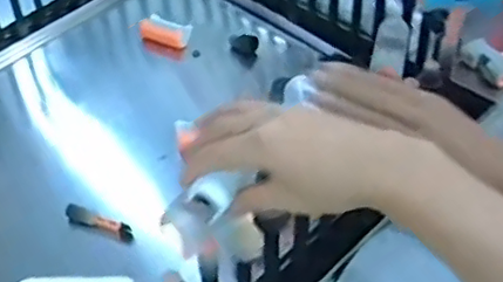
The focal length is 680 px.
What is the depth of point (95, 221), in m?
0.781
